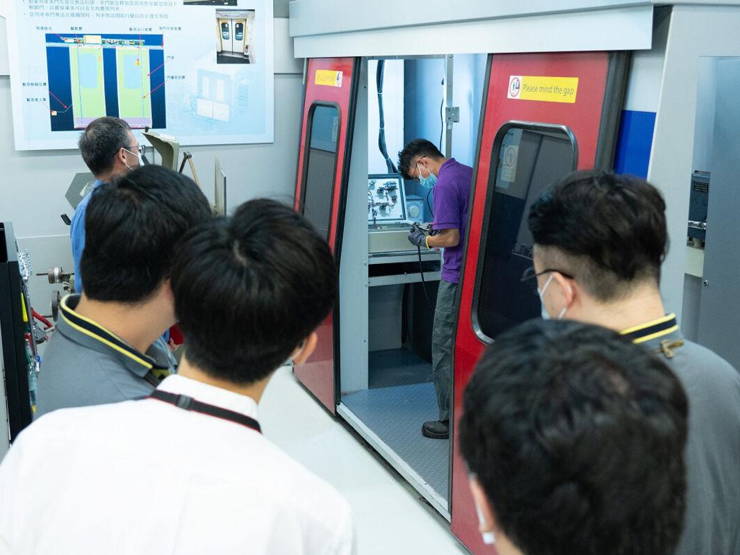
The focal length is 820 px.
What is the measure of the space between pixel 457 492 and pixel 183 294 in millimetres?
2432

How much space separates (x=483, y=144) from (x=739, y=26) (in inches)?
40.5

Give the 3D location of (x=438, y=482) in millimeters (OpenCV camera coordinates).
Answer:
(329, 980, 3929)

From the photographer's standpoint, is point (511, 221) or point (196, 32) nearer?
point (511, 221)

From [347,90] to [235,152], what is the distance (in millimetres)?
1212

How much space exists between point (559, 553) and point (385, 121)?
4.90m

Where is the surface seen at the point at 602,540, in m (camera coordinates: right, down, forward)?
(0.24, 0.27, 0.84)

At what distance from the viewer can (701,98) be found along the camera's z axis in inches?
98.8

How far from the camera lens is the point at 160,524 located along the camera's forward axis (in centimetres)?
108

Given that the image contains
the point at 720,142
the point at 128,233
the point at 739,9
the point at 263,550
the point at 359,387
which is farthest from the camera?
the point at 359,387

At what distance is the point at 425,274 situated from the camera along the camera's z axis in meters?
5.32

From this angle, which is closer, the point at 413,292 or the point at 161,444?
the point at 161,444

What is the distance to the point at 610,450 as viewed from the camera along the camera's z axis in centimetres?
82

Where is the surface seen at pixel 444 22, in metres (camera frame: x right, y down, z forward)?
(0.31, -1.05, 3.38)

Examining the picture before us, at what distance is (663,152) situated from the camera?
2352 mm

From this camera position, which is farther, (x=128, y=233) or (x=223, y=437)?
(x=128, y=233)

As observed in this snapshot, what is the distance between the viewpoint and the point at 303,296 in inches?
49.8

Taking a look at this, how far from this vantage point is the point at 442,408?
4520 mm

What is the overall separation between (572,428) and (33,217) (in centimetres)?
484

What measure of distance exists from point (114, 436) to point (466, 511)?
8.07ft

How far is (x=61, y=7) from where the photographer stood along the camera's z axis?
4886 mm

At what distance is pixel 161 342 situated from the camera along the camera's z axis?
203 cm

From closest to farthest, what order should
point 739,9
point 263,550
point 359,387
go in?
point 263,550 → point 739,9 → point 359,387
